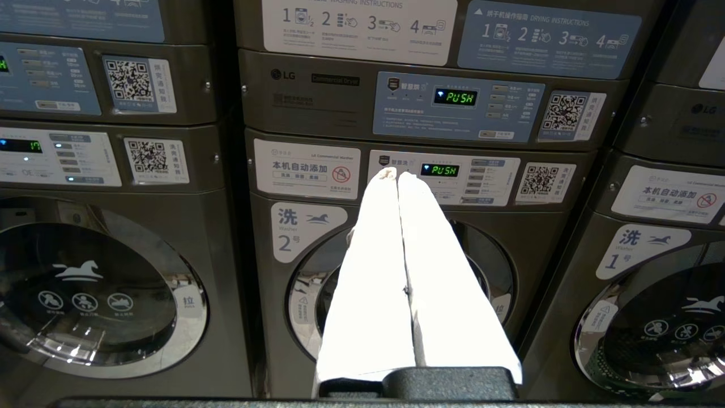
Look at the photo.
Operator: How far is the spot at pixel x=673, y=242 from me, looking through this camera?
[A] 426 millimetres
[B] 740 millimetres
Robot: B
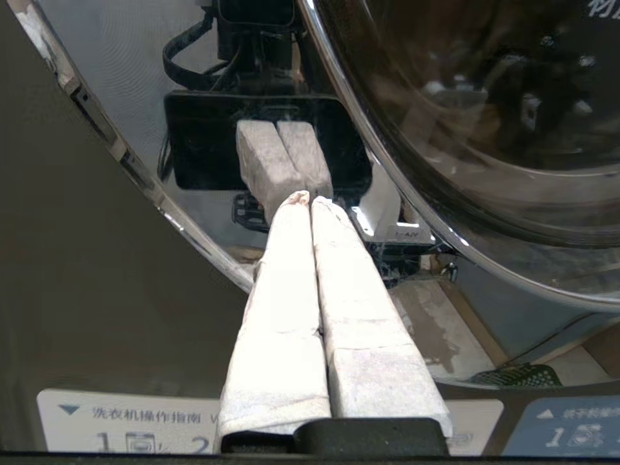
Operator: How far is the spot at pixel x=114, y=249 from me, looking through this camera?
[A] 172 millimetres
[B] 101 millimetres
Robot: A
